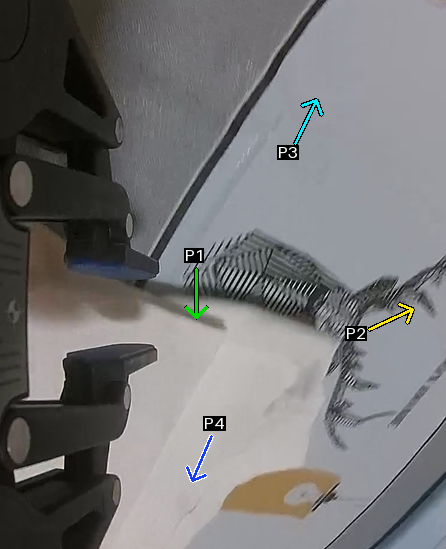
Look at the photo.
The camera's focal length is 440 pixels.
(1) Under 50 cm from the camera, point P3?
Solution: Yes.
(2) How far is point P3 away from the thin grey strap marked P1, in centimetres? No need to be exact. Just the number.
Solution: 13
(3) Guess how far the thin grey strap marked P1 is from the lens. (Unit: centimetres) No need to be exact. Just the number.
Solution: 23
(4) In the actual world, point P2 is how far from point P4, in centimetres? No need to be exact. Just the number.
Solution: 20
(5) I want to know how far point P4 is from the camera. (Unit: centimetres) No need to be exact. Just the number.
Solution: 29
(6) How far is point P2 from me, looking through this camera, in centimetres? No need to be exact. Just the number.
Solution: 29
